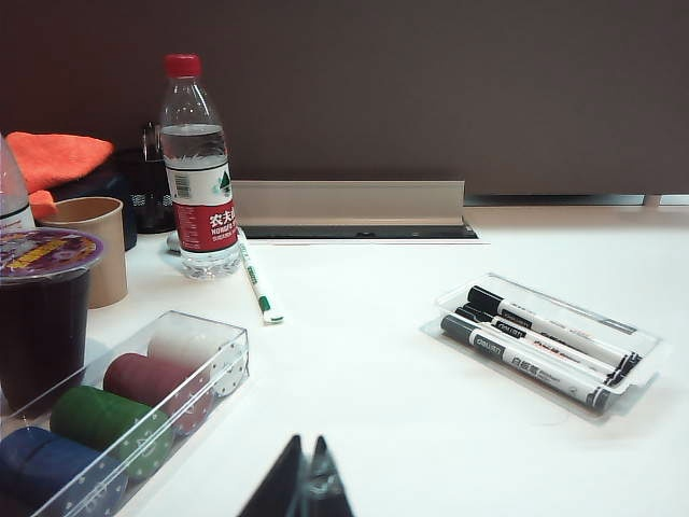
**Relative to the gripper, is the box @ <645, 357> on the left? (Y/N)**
N

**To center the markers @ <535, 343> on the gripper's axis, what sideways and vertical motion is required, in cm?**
You'd move 15.4 cm right and 17.2 cm down.

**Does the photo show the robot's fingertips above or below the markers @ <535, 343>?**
The robot's fingertips appear below the markers @ <535, 343> in the photo.

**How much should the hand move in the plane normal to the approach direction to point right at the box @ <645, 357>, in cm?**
Move the gripper 22.3 cm right and 16.0 cm down.

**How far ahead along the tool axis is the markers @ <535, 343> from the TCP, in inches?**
9.9 in forward.

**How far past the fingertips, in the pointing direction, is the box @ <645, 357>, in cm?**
It's 22.1 cm.

